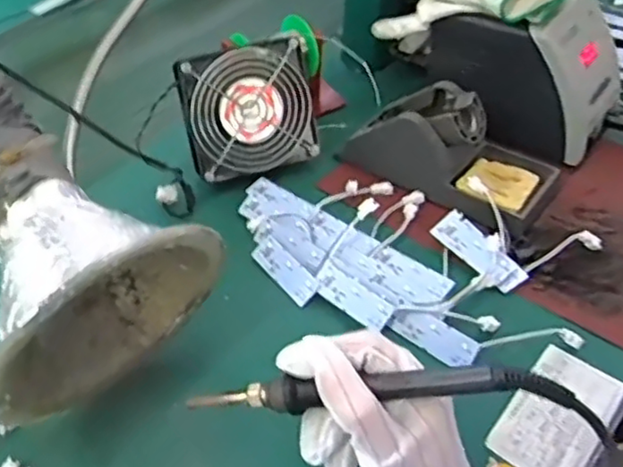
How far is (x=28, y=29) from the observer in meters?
0.880

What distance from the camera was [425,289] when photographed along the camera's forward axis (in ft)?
1.725

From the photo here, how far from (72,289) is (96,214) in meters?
0.083

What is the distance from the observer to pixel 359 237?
56.3cm

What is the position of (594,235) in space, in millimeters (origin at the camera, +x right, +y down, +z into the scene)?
(219, -3, 570)

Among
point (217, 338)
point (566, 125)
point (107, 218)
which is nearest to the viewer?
point (107, 218)

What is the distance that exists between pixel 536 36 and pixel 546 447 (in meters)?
0.333

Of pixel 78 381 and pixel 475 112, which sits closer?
pixel 78 381

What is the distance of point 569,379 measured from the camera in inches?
20.09

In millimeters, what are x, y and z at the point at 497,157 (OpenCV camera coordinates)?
(162, -73, 618)

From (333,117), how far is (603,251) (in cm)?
28.8

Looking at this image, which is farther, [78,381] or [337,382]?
[78,381]

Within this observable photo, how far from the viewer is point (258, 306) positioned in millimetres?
531

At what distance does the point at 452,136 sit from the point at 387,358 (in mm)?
276

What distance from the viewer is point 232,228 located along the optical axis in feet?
1.895

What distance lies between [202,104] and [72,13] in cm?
51.4

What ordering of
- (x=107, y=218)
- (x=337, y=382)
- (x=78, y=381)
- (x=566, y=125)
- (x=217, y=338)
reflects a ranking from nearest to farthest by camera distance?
(x=337, y=382), (x=107, y=218), (x=78, y=381), (x=217, y=338), (x=566, y=125)

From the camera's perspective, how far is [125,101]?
1.052 m

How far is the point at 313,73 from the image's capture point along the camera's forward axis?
672 mm

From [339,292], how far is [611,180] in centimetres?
28.4

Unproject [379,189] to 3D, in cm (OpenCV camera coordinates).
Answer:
(5.8, -4.3, 60.6)

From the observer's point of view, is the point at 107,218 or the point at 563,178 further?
the point at 563,178

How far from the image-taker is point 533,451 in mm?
457
